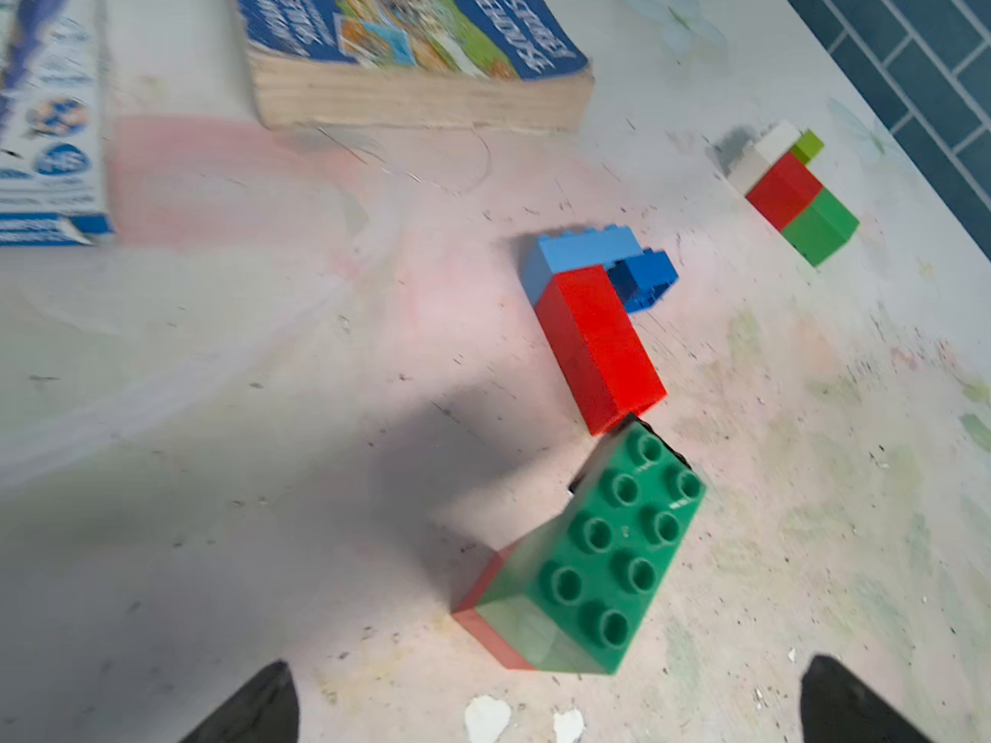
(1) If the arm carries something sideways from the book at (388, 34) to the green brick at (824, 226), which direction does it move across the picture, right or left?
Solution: right
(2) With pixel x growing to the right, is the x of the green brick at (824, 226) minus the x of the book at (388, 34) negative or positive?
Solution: positive
